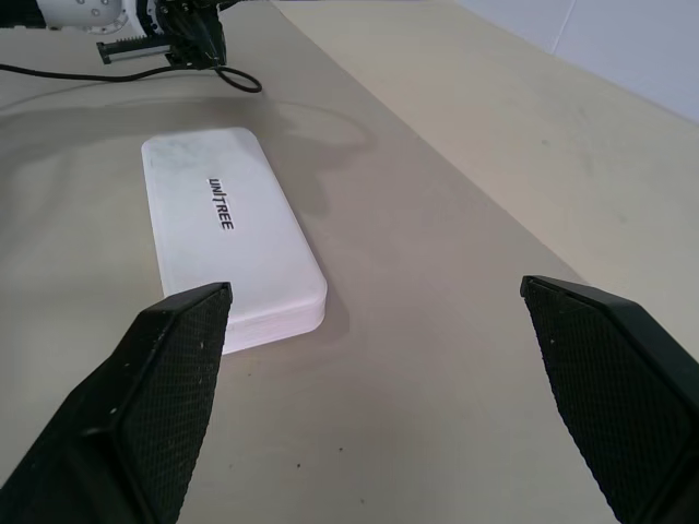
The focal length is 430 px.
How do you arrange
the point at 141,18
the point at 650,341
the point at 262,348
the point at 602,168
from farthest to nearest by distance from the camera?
the point at 602,168
the point at 141,18
the point at 262,348
the point at 650,341

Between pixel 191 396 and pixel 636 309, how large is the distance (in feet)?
0.260

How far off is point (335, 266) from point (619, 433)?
229 millimetres

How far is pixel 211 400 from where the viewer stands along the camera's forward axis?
89 millimetres

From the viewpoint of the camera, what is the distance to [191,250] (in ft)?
0.857

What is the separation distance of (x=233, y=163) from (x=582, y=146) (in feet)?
1.266

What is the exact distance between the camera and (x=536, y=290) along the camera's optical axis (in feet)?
0.316

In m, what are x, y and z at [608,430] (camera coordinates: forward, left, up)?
(0.071, -0.044, -0.028)

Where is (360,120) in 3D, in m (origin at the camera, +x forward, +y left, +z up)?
(0.436, -0.018, 0.143)

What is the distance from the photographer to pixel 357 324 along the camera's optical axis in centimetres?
25.8

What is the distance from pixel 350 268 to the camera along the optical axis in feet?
0.952

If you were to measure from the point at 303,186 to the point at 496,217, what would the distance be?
0.525 feet

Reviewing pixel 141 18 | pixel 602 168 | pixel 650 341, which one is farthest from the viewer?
pixel 602 168

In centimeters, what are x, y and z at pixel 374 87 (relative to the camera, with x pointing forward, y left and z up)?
(49.8, -3.6, 20.1)

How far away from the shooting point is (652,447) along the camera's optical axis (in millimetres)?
62

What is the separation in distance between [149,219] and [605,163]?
0.452 meters

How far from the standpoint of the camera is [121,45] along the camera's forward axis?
0.307 metres

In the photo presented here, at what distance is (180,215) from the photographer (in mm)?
281

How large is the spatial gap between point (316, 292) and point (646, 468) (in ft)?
0.628

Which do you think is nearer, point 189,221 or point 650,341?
point 650,341

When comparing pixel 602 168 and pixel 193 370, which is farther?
pixel 602 168

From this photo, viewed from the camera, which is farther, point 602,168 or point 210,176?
point 602,168

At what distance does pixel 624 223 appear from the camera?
1.242 ft
